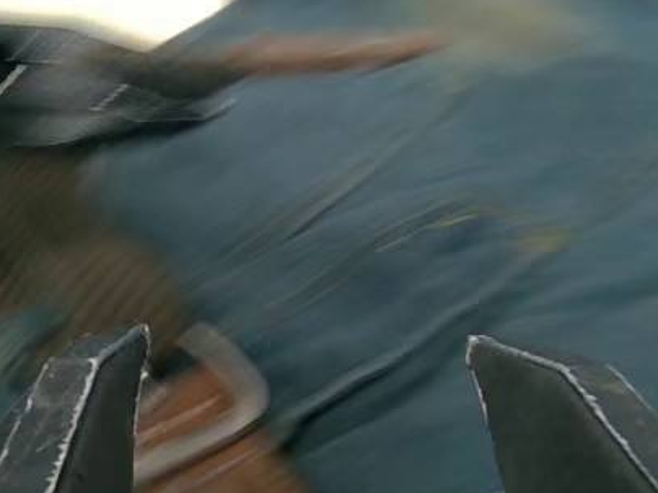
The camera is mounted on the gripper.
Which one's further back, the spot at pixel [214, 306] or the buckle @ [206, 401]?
The spot at pixel [214, 306]
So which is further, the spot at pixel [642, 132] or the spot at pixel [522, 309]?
The spot at pixel [642, 132]
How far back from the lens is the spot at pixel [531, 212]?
Roughly 9.4 inches
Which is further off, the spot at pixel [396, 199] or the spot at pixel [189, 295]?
The spot at pixel [396, 199]
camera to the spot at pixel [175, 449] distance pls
Roughly 5.8 inches
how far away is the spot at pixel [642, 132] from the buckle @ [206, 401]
Roughly 8.3 inches
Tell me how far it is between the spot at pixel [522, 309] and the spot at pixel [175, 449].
Roughly 4.5 inches
